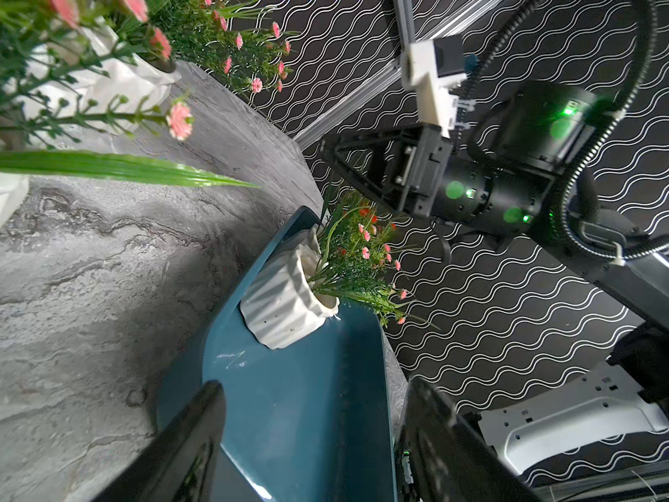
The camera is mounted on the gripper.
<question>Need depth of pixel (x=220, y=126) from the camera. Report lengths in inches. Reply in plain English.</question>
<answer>Pixel (x=220, y=126) lies at roughly 17.9 inches from the camera.</answer>
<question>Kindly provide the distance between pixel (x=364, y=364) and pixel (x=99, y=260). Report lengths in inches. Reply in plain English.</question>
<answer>Pixel (x=364, y=364) and pixel (x=99, y=260) sit about 13.7 inches from each other.</answer>
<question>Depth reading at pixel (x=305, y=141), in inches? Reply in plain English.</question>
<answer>The depth at pixel (x=305, y=141) is 35.7 inches.</answer>
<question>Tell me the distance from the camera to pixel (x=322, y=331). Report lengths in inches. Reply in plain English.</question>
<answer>The range from the camera to pixel (x=322, y=331) is 17.7 inches.</answer>
